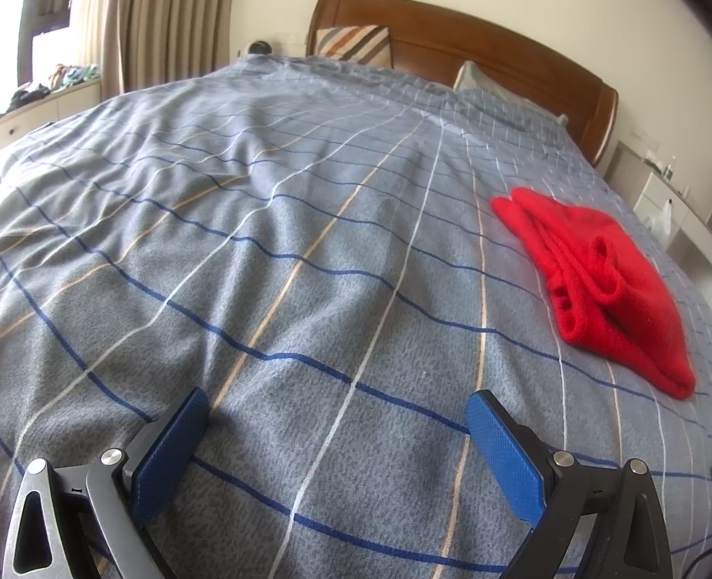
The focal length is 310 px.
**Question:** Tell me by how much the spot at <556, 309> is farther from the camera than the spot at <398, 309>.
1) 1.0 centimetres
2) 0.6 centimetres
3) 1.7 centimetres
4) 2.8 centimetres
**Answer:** 4)

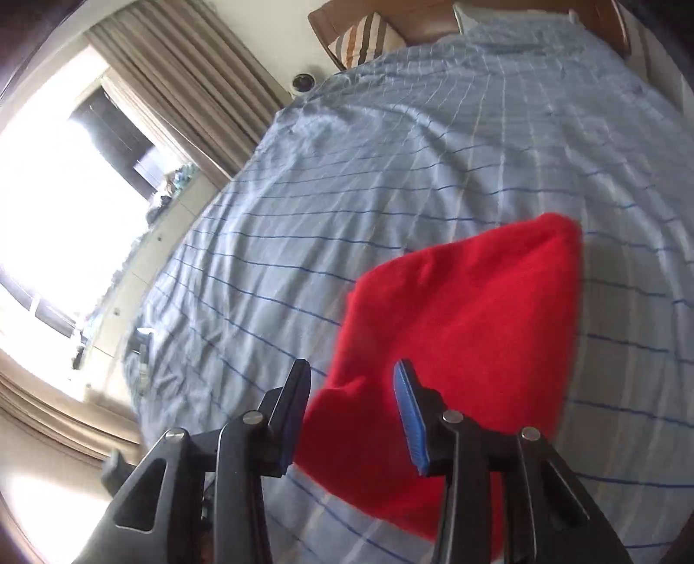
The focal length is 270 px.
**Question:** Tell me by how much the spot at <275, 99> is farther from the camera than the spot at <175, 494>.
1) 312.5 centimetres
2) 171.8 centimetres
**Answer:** 2)

